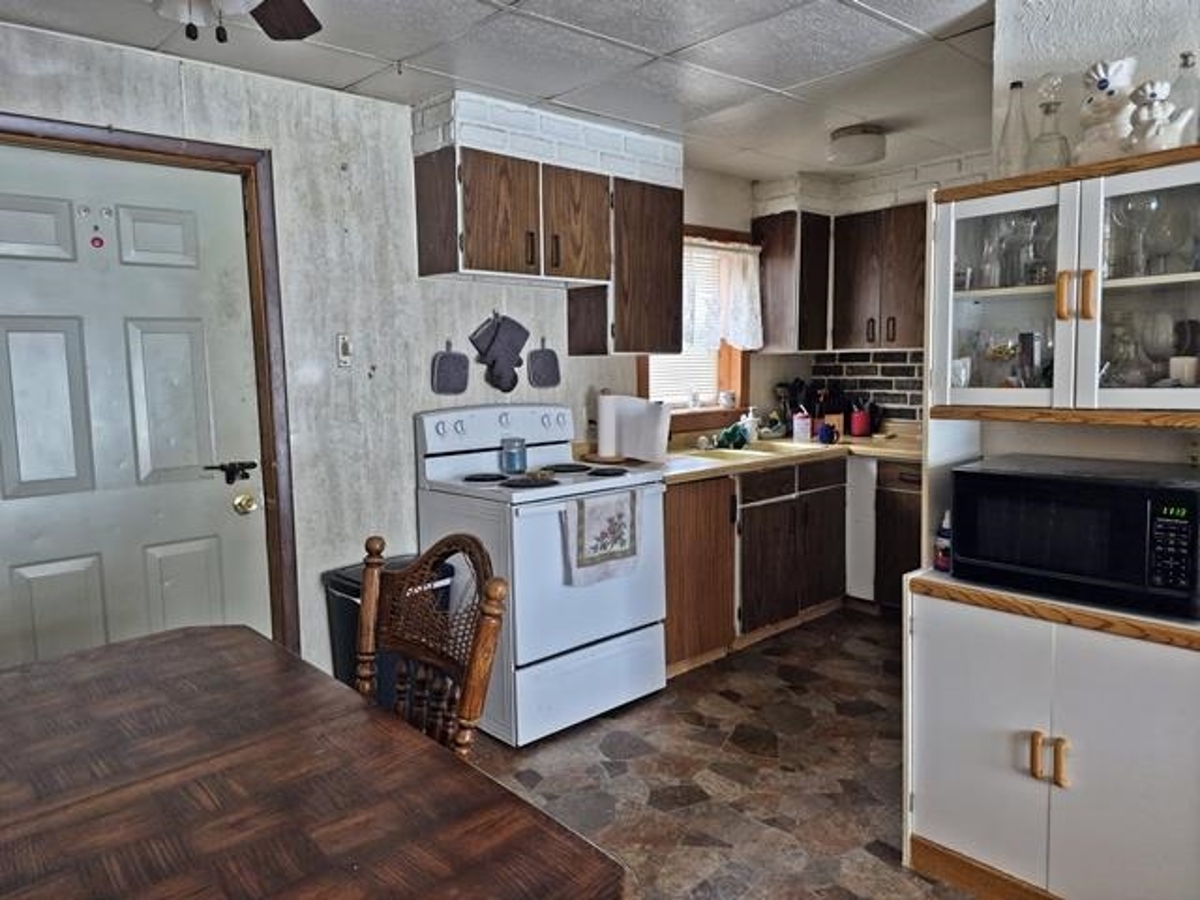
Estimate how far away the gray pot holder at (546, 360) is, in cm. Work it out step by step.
Endpoints: (541, 337), (545, 389)
Real size ≈ 23.3 cm
Apparent size = √((545 − 541)² + (389 − 337)²) = 52 px
Focal length ≈ 800 px
Depth = focal length × real size / apparent size = 800 × 23.3 / 52 = 358.5 cm
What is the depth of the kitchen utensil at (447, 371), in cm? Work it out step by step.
Endpoints: (448, 340), (448, 396)
Real size ≈ 23.4 cm
Apparent size = 396 − 340 = 56 px
Depth = focal length × real size / apparent size = 800 × 23.4 / 56 = 334.3 cm
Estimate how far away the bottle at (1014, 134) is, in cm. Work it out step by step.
Endpoints: (1020, 80), (1008, 177)
Real size ≈ 25.0 cm
Apparent size = √((1020 − 1008)² + (177 − 80)²) = 98 px
Depth = focal length × real size / apparent size = 800 × 25.0 / 98 = 204.1 cm
